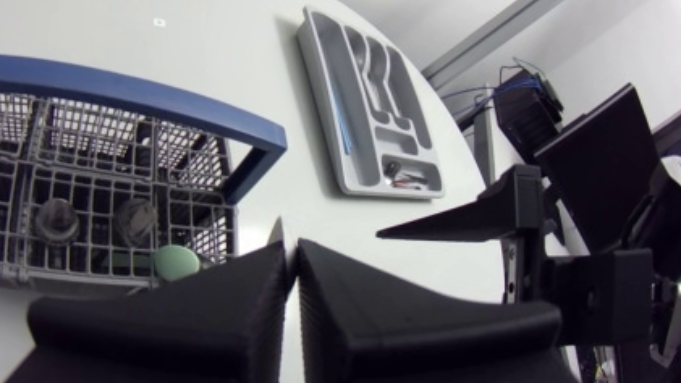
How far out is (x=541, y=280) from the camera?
0.584 feet

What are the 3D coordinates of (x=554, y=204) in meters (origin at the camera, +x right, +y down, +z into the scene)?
(0.958, 0.080, 1.444)

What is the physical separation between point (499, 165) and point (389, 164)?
2.154ft

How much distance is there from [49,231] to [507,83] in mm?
1587

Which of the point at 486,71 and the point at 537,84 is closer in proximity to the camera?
the point at 537,84

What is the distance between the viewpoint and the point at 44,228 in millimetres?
162

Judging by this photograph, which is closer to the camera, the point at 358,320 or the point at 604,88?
the point at 358,320

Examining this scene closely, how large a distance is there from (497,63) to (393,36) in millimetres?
619

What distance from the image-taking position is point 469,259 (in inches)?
29.37

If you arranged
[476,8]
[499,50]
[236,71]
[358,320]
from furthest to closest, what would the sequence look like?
[499,50], [476,8], [236,71], [358,320]

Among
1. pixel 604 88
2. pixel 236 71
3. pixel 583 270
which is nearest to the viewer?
pixel 583 270

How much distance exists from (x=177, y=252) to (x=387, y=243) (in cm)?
41.2

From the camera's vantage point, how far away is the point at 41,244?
6.76 inches

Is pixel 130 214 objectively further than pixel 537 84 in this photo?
No

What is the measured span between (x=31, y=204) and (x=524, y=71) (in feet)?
5.254

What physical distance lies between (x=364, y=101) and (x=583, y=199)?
1.084 metres

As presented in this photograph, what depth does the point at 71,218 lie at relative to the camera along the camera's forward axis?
0.174m

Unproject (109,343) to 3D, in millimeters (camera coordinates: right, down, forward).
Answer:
(-28, 20, 36)

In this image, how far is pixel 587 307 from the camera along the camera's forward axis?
5.79 inches

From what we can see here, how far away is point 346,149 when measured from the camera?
595 millimetres

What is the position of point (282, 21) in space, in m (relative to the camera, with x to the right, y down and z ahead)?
(-0.105, -0.321, 0.635)

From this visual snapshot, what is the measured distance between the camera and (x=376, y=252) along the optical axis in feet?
1.809

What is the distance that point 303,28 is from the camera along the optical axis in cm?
61.7
